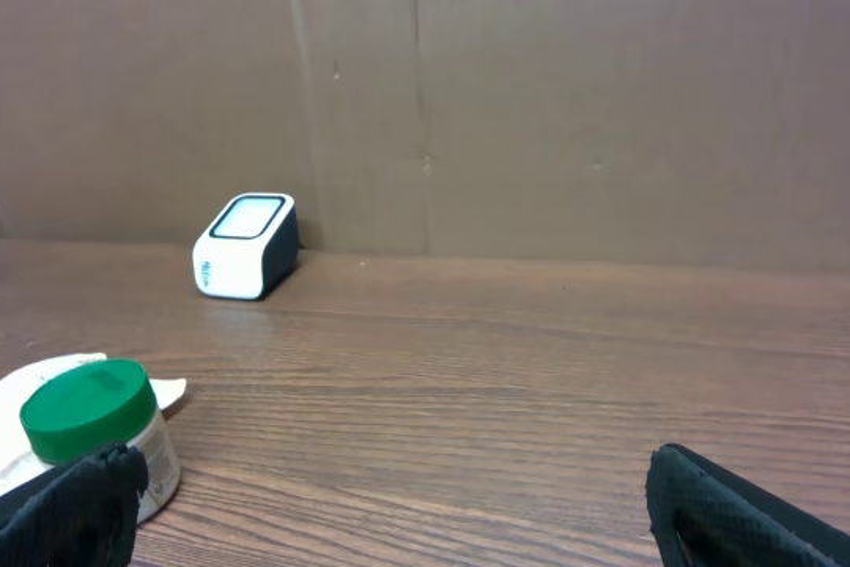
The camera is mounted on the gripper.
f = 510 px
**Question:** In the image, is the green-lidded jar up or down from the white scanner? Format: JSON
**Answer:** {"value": "down"}

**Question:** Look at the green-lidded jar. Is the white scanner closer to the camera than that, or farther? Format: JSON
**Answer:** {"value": "farther"}

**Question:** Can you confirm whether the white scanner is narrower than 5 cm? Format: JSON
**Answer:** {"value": false}

